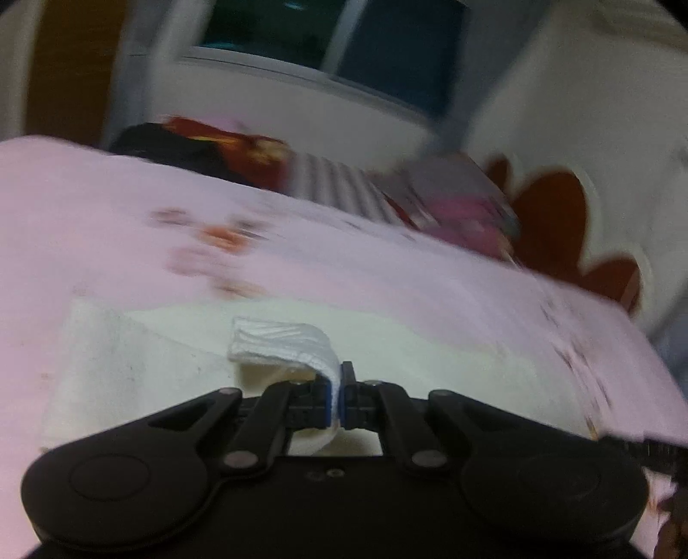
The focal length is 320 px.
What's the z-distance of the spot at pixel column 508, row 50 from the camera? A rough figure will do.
4 ft.
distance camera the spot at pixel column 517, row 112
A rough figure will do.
5 ft.
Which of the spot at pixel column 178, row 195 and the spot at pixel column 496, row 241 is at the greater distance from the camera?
The spot at pixel column 496, row 241.
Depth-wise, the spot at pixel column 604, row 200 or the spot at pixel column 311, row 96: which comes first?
The spot at pixel column 604, row 200.
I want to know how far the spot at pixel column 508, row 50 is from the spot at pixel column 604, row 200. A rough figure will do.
3 ft.
